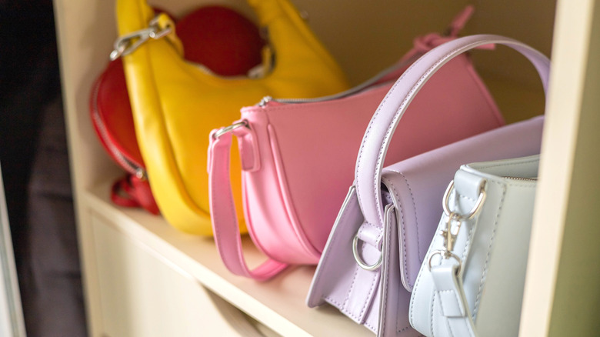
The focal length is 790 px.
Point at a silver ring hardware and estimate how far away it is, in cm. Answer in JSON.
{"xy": [138, 38], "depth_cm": 64.2}
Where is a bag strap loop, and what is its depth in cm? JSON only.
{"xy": [228, 212], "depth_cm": 57.1}
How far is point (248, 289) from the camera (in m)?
0.58
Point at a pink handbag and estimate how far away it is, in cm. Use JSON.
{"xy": [328, 155], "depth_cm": 56.3}
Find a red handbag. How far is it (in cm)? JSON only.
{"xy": [200, 47], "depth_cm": 71.9}
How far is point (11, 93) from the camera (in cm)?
71.3
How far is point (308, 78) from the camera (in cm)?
68.6
